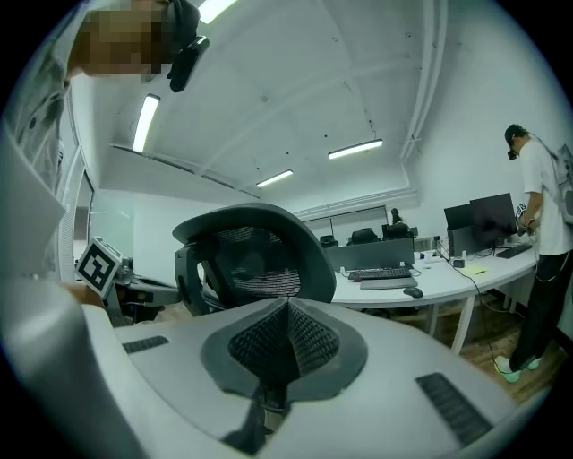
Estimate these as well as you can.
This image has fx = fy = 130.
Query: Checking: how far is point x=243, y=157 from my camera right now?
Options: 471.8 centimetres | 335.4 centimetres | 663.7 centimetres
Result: 335.4 centimetres
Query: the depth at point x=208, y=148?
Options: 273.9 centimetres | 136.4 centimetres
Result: 273.9 centimetres
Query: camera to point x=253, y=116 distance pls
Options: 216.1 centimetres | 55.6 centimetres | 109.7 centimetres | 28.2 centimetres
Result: 216.1 centimetres
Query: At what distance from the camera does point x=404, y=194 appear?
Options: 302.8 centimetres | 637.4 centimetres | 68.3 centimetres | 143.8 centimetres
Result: 302.8 centimetres
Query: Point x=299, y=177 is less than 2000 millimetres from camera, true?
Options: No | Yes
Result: No
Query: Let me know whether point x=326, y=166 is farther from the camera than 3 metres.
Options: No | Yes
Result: Yes
